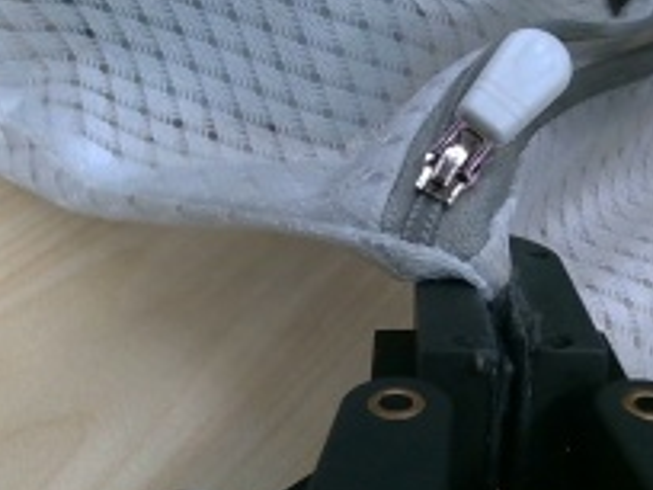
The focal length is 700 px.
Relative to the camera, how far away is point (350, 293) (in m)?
0.151

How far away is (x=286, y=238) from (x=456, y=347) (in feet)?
0.280

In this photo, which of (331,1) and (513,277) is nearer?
(513,277)

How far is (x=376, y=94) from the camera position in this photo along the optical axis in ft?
0.535

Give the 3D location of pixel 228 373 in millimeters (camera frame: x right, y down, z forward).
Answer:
(-19, 26, 142)

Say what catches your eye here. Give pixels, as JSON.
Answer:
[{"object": "grey zipper", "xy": [430, 209]}]

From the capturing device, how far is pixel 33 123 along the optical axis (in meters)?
0.158

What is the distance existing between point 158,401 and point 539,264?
8.1cm

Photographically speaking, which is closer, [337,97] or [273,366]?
[273,366]

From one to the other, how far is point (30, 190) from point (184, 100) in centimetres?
3.9

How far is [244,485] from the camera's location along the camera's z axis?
13.1 cm

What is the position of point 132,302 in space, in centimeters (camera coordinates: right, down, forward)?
(-3.9, 1.2, 15.0)

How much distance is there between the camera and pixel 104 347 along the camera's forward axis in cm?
14.5

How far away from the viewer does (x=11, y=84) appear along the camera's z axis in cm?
15.9

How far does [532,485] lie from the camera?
75mm

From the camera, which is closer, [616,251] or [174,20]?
[616,251]

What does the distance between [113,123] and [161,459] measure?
0.073m

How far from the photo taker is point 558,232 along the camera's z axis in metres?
0.148
